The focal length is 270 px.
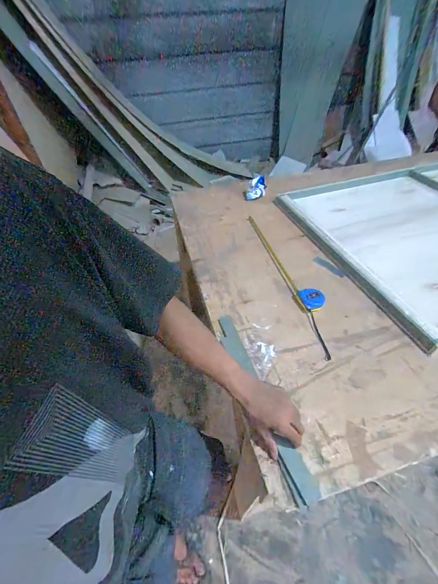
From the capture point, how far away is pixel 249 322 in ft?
2.329

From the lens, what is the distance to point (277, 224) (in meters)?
1.032

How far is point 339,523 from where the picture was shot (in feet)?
3.428

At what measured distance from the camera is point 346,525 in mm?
1042

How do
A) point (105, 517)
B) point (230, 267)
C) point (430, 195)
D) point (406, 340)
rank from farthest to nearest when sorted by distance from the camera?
point (430, 195) > point (230, 267) > point (406, 340) > point (105, 517)

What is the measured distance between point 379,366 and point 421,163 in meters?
1.181

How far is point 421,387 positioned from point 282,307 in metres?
0.349

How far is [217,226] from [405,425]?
851mm

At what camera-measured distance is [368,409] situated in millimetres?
550

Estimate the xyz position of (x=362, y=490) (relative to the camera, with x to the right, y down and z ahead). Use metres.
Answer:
(0.602, 0.832, 1.124)

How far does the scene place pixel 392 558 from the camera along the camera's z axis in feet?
3.175

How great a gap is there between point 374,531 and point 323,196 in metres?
1.351

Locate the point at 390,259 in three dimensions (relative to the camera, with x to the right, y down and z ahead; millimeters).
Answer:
(605, -116, 945)

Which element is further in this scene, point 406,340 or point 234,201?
point 234,201

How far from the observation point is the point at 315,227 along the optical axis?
100.7 centimetres

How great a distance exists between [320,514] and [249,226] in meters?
1.186

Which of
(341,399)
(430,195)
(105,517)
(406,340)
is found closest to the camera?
(105,517)

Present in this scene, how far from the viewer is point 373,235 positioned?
98.4 cm

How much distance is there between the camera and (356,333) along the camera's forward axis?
27.36 inches

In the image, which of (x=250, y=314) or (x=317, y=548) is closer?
(x=250, y=314)

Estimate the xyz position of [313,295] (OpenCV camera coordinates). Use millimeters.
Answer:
(260, 9, 741)

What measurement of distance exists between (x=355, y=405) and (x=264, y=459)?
221mm

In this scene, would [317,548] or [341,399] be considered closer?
[341,399]
